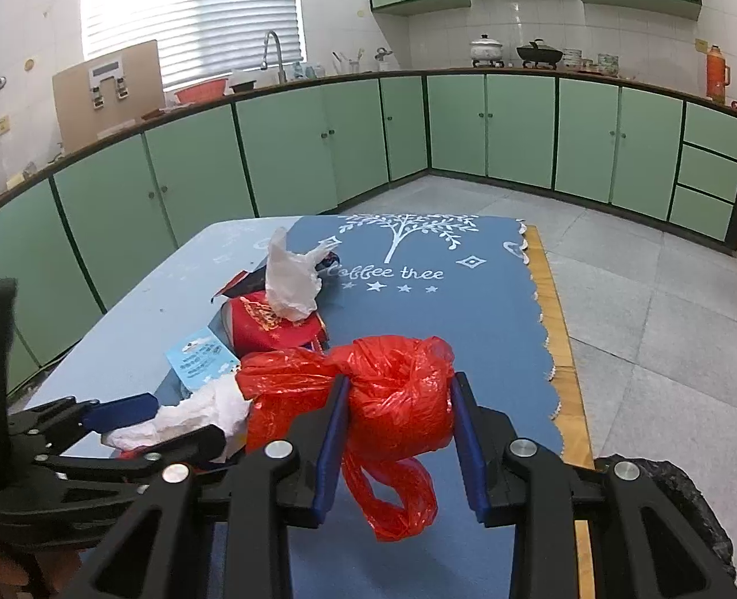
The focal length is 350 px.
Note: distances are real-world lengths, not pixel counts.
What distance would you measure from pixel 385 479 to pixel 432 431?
3.4cm

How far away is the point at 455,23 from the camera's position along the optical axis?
2049 millimetres

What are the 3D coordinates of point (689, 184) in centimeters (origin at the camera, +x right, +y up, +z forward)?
(158.6, 57.7, 113.3)

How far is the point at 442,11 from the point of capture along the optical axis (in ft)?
6.739

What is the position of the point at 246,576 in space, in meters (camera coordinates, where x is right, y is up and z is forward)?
(-0.021, -0.045, 0.042)

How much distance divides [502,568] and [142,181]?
5.101 feet

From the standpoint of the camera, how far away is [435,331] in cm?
29.0

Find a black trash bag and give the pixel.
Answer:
(681, 492)

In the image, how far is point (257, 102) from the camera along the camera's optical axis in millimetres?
1364

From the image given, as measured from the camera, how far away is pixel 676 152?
3.663 feet

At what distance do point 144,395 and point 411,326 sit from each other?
8.58 inches

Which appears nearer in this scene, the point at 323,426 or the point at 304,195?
the point at 323,426

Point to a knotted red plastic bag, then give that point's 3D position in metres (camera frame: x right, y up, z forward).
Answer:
[393,404], at (0.007, -0.033, 0.105)

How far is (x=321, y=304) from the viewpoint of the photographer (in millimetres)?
342

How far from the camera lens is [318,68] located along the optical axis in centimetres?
199.4

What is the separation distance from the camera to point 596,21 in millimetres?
1335

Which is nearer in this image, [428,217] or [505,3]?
[428,217]

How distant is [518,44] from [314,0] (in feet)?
4.776

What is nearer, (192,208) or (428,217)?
(428,217)

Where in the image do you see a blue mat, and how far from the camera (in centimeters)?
[428,303], 32.1 centimeters
